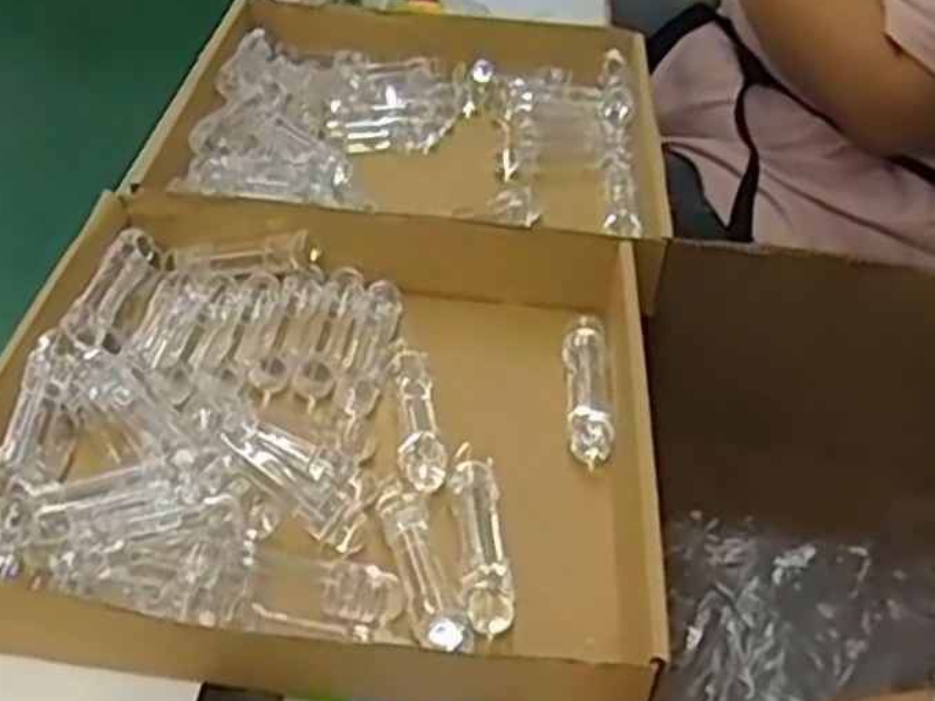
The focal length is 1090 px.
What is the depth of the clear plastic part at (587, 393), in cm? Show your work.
Edge pixels: (580, 316), (593, 471)
Actual span ≈ 8.2 cm
Span in pixels = √((593 - 580)² + (471 - 316)²) = 156 px
Depth = focal length × actual span / span in pixels = 1090 × 8.2 / 156 = 57.3 cm
